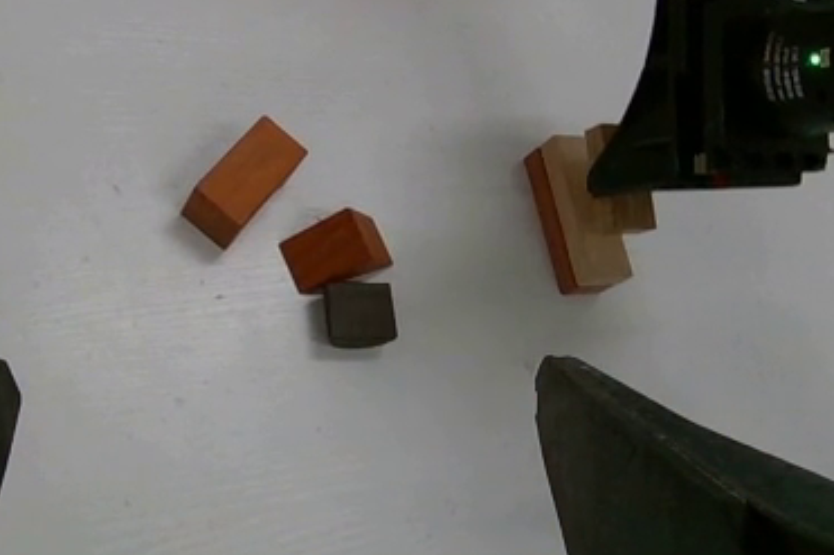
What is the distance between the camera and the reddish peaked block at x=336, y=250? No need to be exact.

I'd say 440 mm.

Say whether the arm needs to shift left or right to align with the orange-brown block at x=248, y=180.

Hmm, left.

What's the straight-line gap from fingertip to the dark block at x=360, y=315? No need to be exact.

Something like 287 mm.

